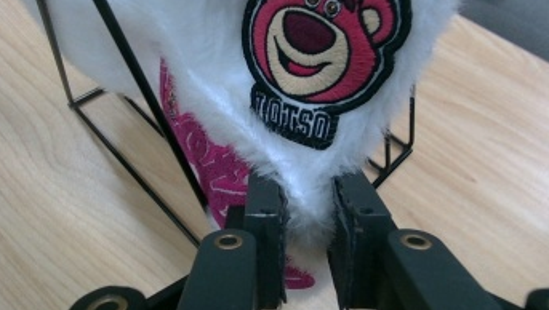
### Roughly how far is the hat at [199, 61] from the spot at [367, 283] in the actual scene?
Approx. 6.7cm.

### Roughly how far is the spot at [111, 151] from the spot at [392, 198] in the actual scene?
Approx. 19.1cm.

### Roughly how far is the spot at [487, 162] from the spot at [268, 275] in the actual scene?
Approx. 24.5cm.

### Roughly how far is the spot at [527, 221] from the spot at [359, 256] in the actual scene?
Approx. 22.3cm.

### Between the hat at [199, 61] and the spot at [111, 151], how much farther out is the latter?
Approx. 14.1cm.

